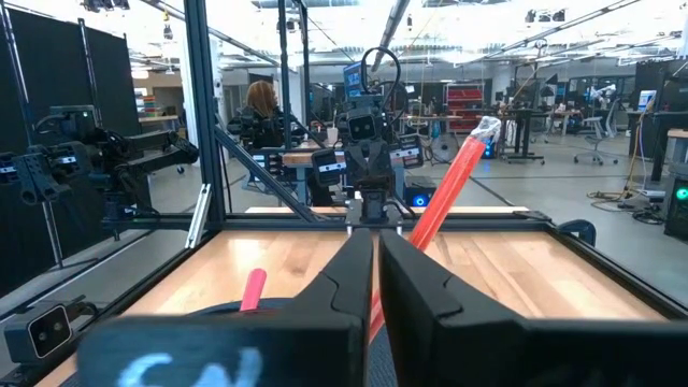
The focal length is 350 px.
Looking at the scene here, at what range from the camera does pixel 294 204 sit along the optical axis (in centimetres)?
82.3

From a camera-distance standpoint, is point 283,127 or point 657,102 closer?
point 283,127

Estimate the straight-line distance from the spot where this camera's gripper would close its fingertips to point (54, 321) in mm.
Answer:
469

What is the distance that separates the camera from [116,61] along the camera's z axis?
8.791ft

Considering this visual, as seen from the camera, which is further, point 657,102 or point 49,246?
point 657,102

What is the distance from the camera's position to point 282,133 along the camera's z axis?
107.12 inches

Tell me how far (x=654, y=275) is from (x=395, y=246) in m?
2.900

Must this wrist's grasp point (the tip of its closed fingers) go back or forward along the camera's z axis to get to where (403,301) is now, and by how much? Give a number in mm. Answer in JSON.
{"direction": "back", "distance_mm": 30}

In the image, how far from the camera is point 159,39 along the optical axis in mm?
4159

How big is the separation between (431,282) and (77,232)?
126.19 inches

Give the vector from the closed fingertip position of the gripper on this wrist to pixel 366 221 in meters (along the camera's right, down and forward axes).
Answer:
(0.039, 0.043, 0.635)

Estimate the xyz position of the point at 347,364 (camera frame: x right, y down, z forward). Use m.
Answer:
(0.001, 0.017, 0.034)

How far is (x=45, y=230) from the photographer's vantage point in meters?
2.319

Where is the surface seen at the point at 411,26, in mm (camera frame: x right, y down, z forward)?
(839, -2040, 4233)

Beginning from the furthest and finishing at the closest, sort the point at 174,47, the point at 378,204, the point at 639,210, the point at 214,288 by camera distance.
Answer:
the point at 174,47 → the point at 639,210 → the point at 378,204 → the point at 214,288

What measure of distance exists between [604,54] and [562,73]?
0.512 metres

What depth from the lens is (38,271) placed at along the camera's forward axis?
226.3cm

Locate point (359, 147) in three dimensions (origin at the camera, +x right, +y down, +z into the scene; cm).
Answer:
(2.9, -7.6, 58.8)

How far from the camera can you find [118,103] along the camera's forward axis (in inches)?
106.03

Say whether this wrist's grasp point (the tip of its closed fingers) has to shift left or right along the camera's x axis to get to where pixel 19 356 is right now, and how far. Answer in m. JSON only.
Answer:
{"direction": "left", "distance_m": 0.355}

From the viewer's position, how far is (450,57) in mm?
4382

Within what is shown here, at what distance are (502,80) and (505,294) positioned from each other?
4.710 metres

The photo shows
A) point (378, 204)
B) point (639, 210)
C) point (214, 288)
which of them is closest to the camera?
point (214, 288)

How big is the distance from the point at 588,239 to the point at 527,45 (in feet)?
15.078

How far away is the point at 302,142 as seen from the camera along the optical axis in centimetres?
276.3

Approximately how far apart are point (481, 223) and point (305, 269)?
410 mm

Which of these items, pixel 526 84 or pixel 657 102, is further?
pixel 526 84
